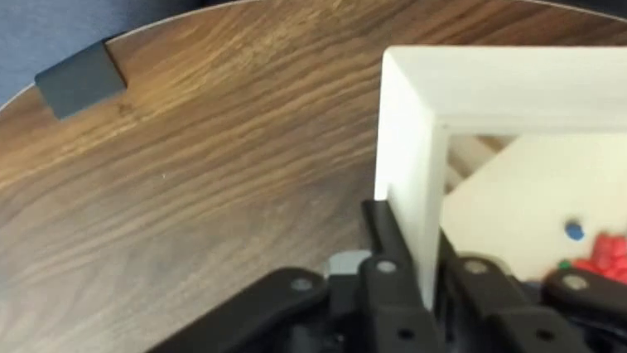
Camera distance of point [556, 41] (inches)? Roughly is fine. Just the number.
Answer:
11
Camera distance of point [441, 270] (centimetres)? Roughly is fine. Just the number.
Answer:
14
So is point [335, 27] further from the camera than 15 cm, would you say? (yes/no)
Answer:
yes
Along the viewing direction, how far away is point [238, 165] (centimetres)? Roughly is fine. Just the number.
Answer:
34
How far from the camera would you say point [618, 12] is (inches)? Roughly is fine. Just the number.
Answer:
48
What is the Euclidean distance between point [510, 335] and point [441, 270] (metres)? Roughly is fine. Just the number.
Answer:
0.04
